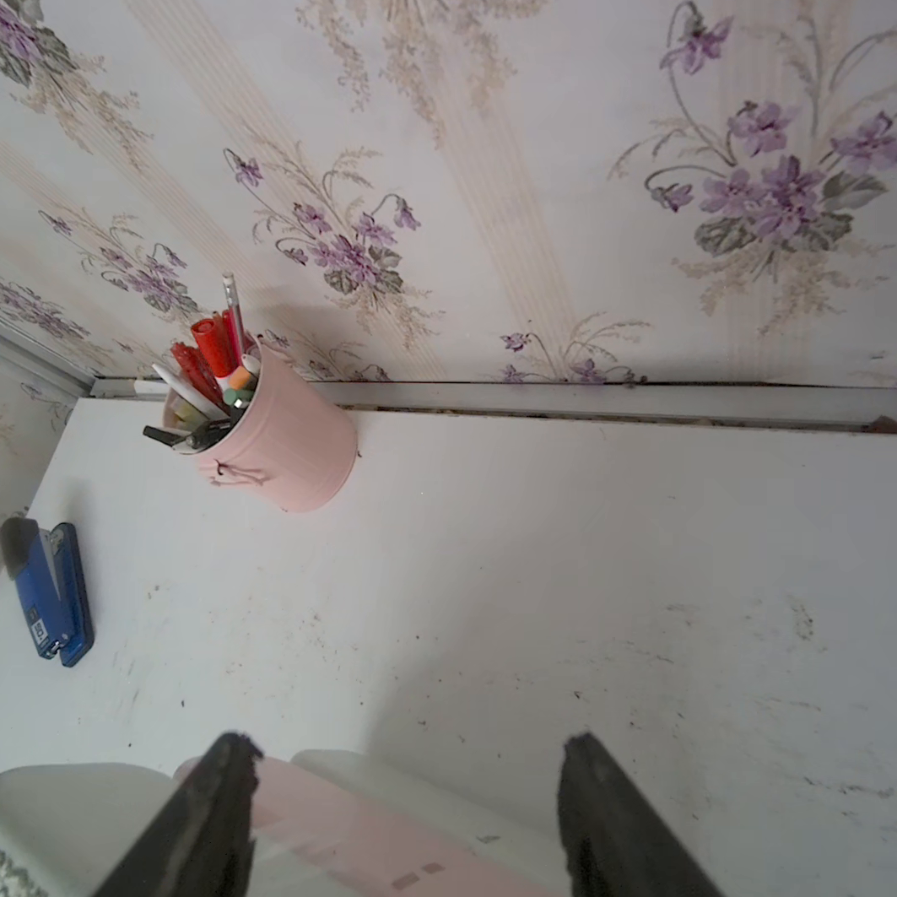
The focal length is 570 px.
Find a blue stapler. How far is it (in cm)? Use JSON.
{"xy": [52, 593], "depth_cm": 53.1}
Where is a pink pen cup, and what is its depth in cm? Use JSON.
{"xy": [289, 448], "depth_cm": 40.1}
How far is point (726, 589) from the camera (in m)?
0.300
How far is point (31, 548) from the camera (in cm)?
55.2
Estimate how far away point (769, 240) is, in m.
0.266
